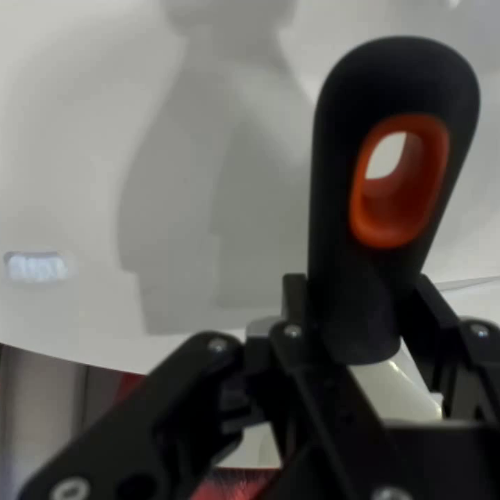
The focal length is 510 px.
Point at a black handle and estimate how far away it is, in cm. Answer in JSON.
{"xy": [400, 87], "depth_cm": 9.9}
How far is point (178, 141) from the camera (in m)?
0.249
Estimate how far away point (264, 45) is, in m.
0.219
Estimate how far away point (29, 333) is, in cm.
34.4
